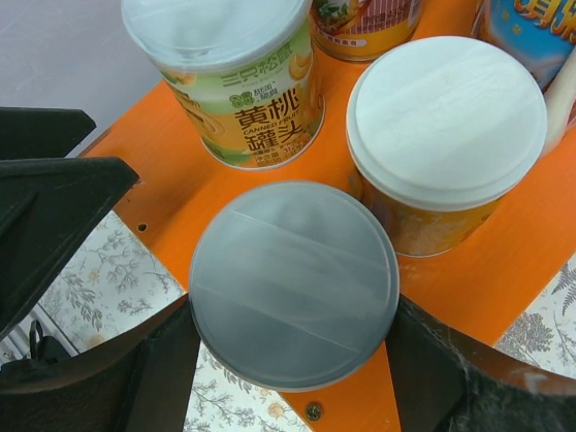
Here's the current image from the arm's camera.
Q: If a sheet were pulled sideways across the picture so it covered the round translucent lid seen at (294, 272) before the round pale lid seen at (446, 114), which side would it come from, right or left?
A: left
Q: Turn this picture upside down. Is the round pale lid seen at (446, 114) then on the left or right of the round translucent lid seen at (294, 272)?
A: left
